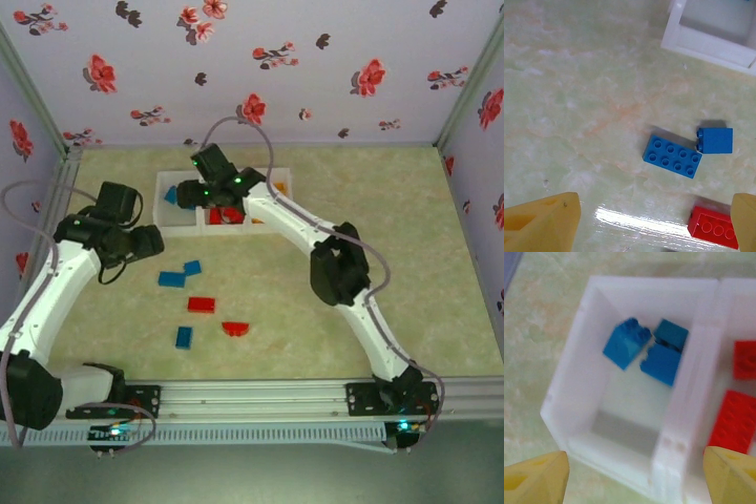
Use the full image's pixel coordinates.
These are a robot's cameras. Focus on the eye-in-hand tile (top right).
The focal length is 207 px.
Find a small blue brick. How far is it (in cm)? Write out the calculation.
Pixel: (715, 140)
Endpoints: (698, 140), (732, 140)
Span in pixels = 732 − 698 = 34 px
True span ≈ 4.2 cm
Distance from the camera = focal length × true span ÷ span in pixels = 207 × 4.2 ÷ 34 = 25.6 cm
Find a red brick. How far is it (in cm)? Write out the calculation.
Pixel: (713, 228)
Endpoints: (711, 242), (719, 212)
Span in pixels = √((719 − 711)² + (242 − 212)²) = 31 px
True span ≈ 3.7 cm
Distance from the camera = focal length × true span ÷ span in pixels = 207 × 3.7 ÷ 31 = 24.7 cm
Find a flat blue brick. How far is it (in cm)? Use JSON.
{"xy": [672, 156], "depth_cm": 24.1}
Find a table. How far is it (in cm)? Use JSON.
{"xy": [656, 220], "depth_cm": 26.2}
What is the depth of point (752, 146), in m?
0.276
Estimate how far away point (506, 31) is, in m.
0.229
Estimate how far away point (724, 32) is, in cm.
26.2
